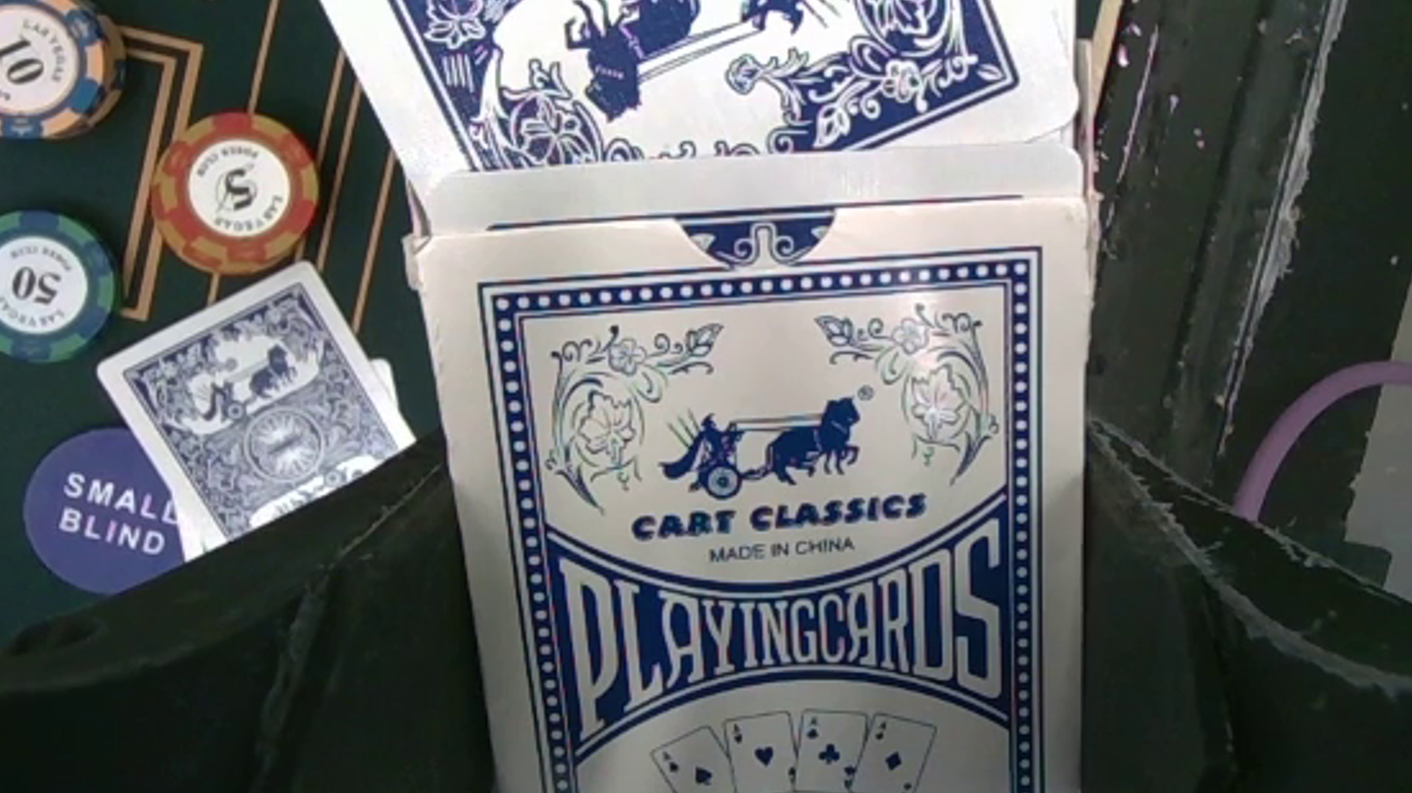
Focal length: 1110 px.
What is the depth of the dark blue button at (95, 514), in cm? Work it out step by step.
Actual size ≈ 3.9 cm
Edges: (31, 547), (160, 483)
Size in pixels = √((160 − 31)² + (547 − 483)²) = 144 px
Depth = focal length × actual size ÷ size in pixels = 1110 × 3.9 ÷ 144 = 30.1 cm
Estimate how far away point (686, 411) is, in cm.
10.8
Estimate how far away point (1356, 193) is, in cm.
34.2
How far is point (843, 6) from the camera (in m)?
0.104
